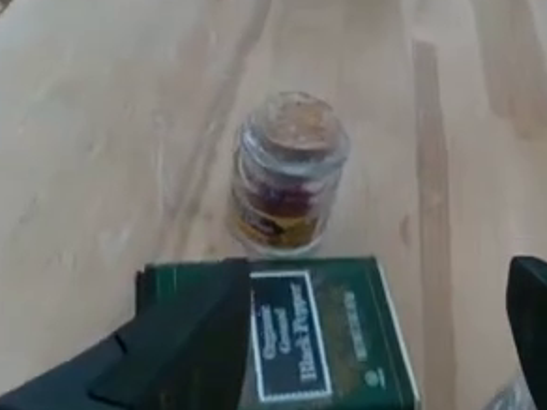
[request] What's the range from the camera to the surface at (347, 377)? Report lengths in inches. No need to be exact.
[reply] About 7 in.
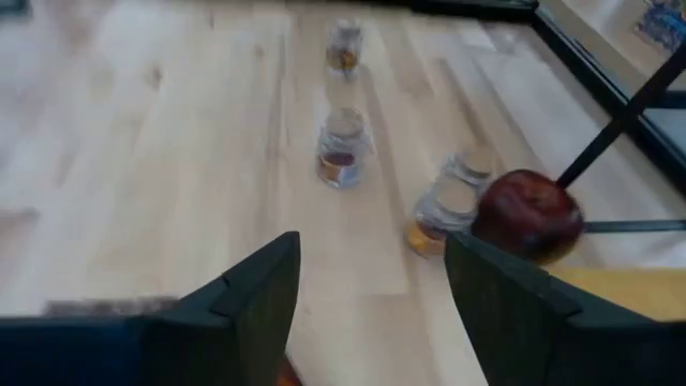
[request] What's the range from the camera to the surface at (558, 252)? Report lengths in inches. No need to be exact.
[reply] About 9 in.
